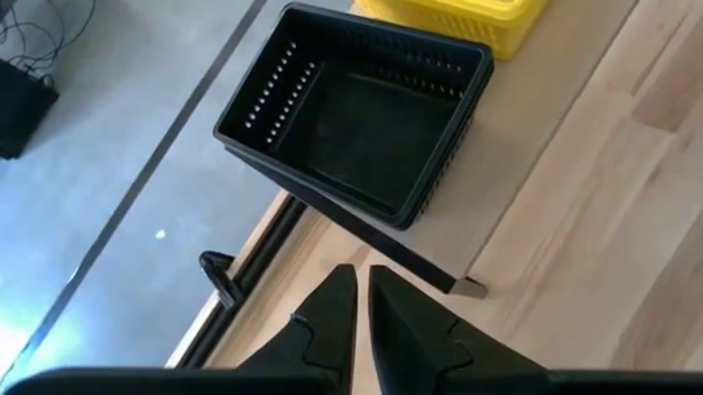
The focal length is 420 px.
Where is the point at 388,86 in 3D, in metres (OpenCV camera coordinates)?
(0.028, -0.086, 0.333)

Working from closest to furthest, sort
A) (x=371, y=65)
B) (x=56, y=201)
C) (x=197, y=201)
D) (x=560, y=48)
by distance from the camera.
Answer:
(x=560, y=48), (x=371, y=65), (x=197, y=201), (x=56, y=201)

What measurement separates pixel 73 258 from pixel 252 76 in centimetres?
200.8

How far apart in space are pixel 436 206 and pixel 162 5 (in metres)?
2.438

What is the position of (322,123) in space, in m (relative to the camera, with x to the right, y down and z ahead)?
(-0.024, -0.061, 0.348)

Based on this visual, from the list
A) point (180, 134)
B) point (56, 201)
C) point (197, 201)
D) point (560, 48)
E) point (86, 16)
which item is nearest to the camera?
point (560, 48)

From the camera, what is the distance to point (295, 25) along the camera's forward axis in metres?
0.328

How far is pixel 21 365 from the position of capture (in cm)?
179.3

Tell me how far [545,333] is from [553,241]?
82mm

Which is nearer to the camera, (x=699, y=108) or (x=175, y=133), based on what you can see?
(x=699, y=108)

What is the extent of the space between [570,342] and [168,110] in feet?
6.477

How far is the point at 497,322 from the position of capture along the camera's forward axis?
1.279 ft

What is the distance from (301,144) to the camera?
1.140 feet

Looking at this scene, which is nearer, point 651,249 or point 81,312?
point 651,249

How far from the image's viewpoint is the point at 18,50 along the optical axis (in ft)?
8.413

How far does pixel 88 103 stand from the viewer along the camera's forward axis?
2.206 m

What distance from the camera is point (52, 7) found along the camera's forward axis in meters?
2.548

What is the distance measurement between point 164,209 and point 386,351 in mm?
1873

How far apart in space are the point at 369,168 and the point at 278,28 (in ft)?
0.415

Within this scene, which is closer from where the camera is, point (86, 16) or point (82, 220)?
point (82, 220)

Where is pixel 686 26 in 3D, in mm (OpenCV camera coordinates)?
(311, -159, 411)

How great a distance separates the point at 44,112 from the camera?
2.289 metres

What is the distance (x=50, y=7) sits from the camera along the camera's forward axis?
255.3cm
